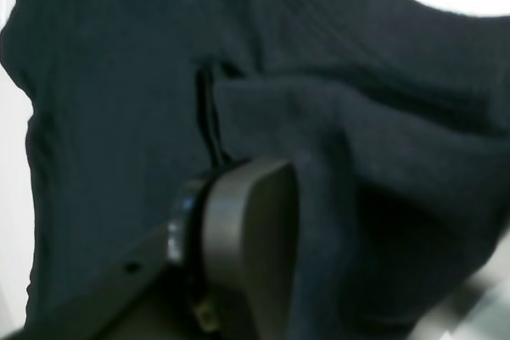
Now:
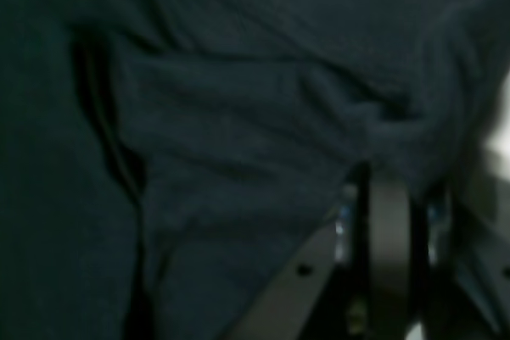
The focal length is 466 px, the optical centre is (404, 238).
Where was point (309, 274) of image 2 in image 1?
on the gripper
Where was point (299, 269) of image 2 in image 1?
on the gripper
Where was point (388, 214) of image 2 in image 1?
moved
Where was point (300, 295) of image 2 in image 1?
on the gripper
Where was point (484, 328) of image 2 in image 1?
on the gripper
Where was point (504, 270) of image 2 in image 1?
on the gripper
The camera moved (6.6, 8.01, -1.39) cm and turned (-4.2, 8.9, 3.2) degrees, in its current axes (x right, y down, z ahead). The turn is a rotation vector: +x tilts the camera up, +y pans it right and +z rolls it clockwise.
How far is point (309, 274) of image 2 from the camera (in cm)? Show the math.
In image 1: it moves with the camera, so can't triangulate
Depth ≈ 8.7 cm
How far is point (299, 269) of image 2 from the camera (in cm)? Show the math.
In image 1: it moves with the camera, so can't triangulate
Depth ≈ 8.7 cm
